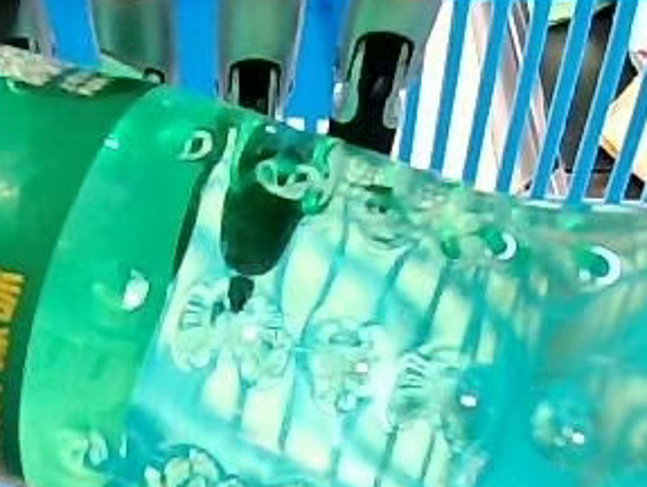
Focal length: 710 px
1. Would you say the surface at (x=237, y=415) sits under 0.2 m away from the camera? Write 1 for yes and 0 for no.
1
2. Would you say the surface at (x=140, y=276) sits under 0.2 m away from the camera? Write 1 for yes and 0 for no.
1
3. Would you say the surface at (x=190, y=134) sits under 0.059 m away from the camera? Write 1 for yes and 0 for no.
0
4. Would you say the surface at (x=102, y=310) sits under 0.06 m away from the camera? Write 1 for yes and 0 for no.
0
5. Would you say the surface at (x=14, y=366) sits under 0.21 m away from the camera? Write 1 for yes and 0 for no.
1
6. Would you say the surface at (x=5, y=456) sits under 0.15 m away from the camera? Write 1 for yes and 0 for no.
1
